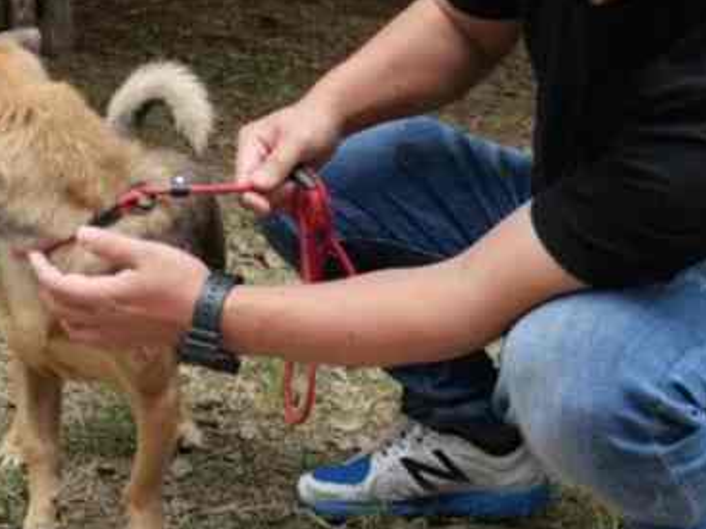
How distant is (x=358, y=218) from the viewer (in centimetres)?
268

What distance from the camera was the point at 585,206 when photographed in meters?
1.94

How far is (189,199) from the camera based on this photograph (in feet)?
8.65

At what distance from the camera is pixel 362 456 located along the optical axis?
2882 millimetres

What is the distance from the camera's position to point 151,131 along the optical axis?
16.3 ft

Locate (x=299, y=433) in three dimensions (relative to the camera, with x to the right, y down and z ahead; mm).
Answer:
(-118, 374, 3167)

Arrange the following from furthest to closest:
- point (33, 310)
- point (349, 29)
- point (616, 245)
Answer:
point (349, 29), point (33, 310), point (616, 245)

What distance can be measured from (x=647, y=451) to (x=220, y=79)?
3860 mm

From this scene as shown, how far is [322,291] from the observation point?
2.06 m

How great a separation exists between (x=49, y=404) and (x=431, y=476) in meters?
0.74

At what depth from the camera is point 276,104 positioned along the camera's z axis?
5452 mm

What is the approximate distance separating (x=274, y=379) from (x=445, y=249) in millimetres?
809

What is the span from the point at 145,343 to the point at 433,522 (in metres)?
0.93

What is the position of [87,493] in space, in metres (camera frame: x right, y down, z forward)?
(-0.53, 0.46, 2.87)

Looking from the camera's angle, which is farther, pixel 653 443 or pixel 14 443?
pixel 14 443

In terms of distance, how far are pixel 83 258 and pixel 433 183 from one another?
2.34 ft

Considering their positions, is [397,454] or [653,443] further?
[397,454]

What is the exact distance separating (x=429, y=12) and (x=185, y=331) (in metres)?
0.87

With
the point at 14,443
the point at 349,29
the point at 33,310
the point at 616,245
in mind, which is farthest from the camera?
the point at 349,29

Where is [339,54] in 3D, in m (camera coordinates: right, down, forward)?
(-0.06, -0.92, 6.24)

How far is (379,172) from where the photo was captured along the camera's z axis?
2.68 m

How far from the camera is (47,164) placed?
2.40m
